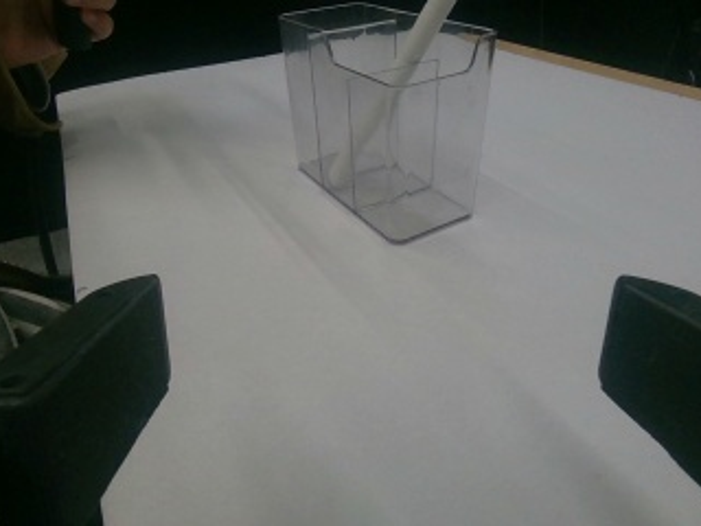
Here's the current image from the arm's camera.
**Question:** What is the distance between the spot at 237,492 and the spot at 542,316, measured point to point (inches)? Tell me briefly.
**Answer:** Approximately 5.9 inches.

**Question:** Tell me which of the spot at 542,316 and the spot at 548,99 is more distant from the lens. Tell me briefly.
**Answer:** That's the spot at 548,99.

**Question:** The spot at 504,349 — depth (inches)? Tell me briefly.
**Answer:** 8.0 inches.

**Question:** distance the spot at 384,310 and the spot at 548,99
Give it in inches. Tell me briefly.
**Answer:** Roughly 13.2 inches.

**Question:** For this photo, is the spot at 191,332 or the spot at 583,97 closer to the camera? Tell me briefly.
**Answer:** Should be the spot at 191,332.

